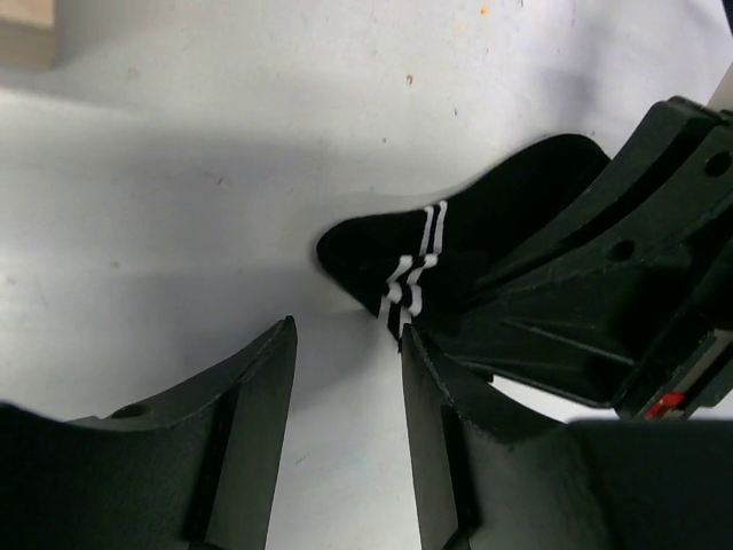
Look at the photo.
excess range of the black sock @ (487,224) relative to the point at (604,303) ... 0.035 m
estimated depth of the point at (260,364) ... 0.103 m
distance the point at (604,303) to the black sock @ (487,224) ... 0.057 m
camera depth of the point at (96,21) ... 0.102 m
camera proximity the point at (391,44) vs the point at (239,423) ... the point at (239,423)
